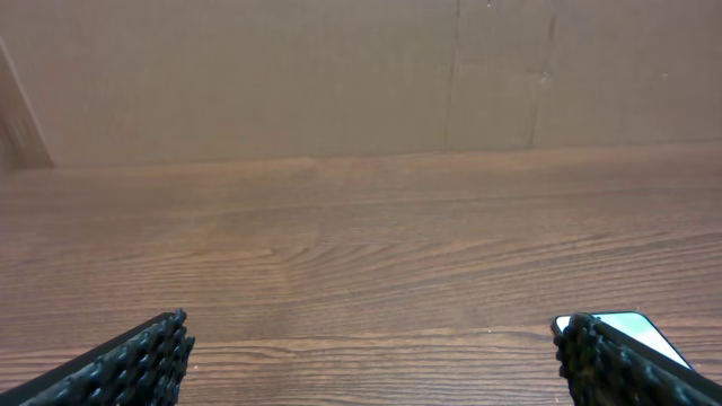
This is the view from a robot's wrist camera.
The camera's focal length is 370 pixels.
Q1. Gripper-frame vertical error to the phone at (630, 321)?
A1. It's 14.2 centimetres down.

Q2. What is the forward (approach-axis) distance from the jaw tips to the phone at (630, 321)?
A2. About 15.1 centimetres, forward only.

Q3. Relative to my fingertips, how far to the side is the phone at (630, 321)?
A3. About 21.7 centimetres right, I think.

